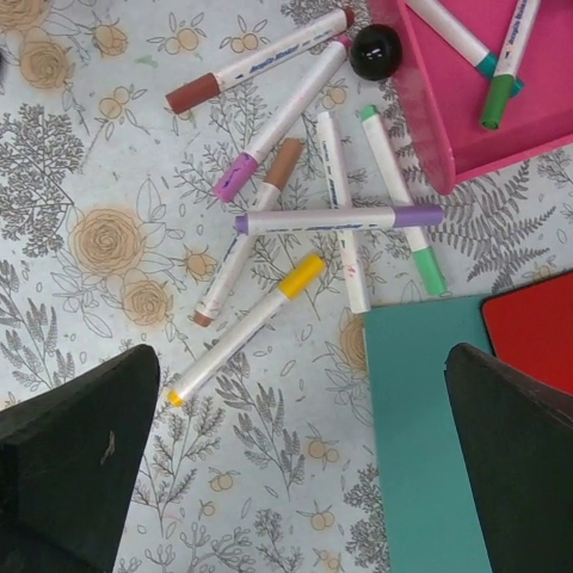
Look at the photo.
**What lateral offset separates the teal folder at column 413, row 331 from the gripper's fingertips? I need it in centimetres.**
right by 7.0 centimetres

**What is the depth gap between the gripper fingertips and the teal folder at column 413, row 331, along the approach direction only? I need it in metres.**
0.110 metres

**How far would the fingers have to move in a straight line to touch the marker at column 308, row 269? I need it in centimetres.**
16.4 centimetres

